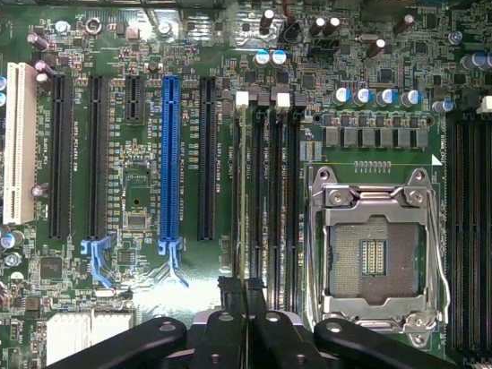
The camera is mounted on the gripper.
**Question:** need width of the empty processor socket
[metres] Format: JSON
**Answer:** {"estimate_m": 0.048}

**Question:** Find the distance between the ram and the camera. [metres] Format: JSON
**Answer:** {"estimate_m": 0.197}

**Question:** So how far away from us is the empty processor socket in this picture? [metres] Format: JSON
**Answer:** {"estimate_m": 0.201}

**Question:** Based on this photo, what's the distance between the empty processor socket at (374, 253) and the ram at (243, 195)? [metres] Format: JSON
**Answer:** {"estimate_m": 0.083}

